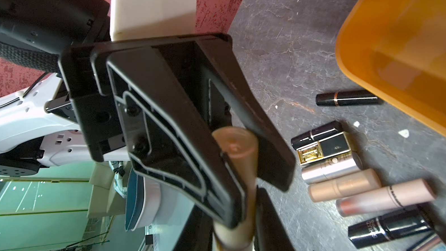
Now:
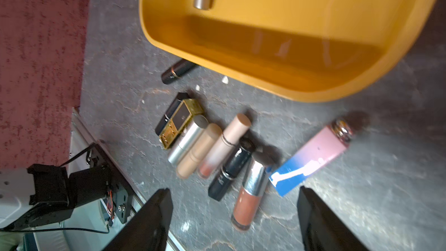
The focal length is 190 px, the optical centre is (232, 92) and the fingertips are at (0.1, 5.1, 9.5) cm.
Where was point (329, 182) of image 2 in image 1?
out of view
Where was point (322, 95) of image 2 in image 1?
out of view
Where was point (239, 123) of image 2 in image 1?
[425, 191]
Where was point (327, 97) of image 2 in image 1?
out of view
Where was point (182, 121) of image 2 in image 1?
[333, 150]
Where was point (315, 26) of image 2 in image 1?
out of view
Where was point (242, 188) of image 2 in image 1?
out of view
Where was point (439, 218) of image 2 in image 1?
out of view
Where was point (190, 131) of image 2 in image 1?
[341, 163]
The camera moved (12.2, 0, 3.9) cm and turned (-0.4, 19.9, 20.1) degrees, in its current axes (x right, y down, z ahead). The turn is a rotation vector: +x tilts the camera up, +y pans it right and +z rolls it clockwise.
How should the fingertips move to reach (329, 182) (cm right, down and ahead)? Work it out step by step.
In image 1: out of view, so can't triangulate
Depth ≈ 16.1 cm
Right of the camera ≈ 8.3 cm
Down from the camera ≈ 7.2 cm
From the fingertips = (right, down, depth) - fingertips = (8.3, 7.2, 16.1) - (0.1, 5.1, 9.5) = (8.2, 2.1, 6.6) cm
Between the fingers? no
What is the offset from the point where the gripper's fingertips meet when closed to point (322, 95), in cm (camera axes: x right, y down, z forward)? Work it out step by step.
In image 1: out of view, so can't triangulate
Depth ≈ 10.3 cm
Right of the camera = (x - centre x) × depth / focal length = (322 - 232) × 10.3 / 190 = 4.9 cm
Down from the camera = (y - centre y) × depth / focal length = (95 - 92) × 10.3 / 190 = 0.2 cm
From the fingertips = (right, down, depth) - fingertips = (4.9, 0.2, 10.3) - (0.1, 5.1, 9.5) = (4.8, -4.9, 0.8) cm
Between the fingers? no
